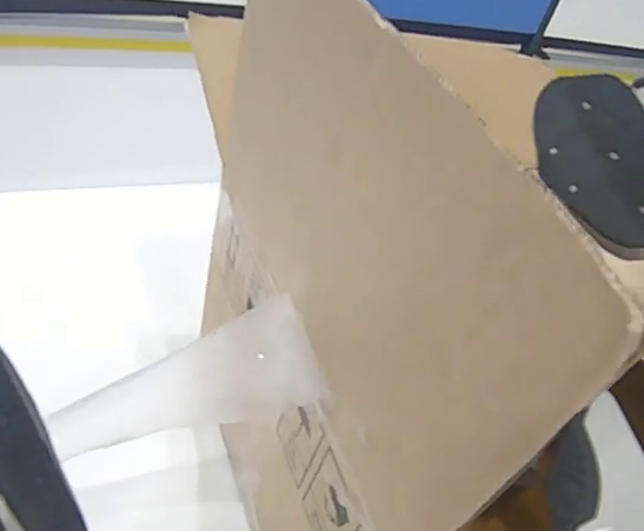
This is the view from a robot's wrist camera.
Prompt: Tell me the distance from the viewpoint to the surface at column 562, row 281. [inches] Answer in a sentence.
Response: The surface at column 562, row 281 has a depth from the camera of 4.2 inches.

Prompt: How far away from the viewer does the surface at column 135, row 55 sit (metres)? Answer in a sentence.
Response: The distance from the camera to the surface at column 135, row 55 is 2.157 metres.

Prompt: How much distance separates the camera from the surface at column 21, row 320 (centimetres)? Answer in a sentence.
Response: The distance between the lens and the surface at column 21, row 320 is 39.8 centimetres.

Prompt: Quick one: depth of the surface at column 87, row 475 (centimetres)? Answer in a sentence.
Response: In camera coordinates, the surface at column 87, row 475 has a depth of 32.3 centimetres.

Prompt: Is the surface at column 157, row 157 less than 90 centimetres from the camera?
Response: no

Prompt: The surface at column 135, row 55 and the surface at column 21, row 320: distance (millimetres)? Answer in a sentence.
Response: The vector from the surface at column 135, row 55 to the surface at column 21, row 320 has a length of 1989 millimetres.

